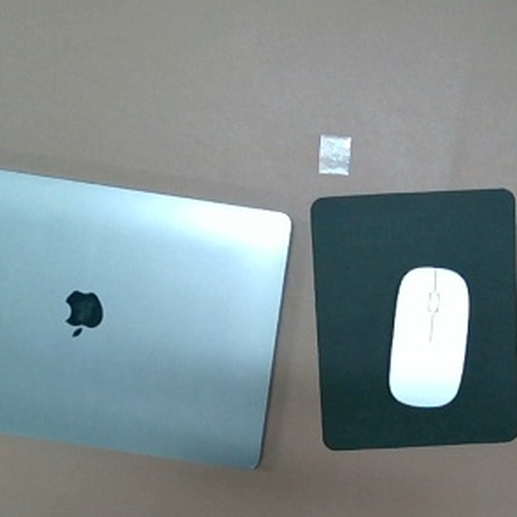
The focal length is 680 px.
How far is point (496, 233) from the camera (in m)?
0.55
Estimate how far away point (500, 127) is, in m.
0.54
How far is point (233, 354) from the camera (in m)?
0.55
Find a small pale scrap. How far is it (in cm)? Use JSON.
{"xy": [332, 146], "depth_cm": 53.7}
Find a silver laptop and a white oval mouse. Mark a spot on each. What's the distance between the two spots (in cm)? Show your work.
Silver laptop: pixel (76, 312), depth ≈ 54.1 cm
White oval mouse: pixel (433, 298), depth ≈ 55.0 cm
Difference across the image ≈ 28.6 cm
Depth difference = 55.0 - 54.1 = 0.9 cm
Straight-line distance = √(difference across the image² + depth difference²) = √(28.6² + 0.9²) = 28.6 cm
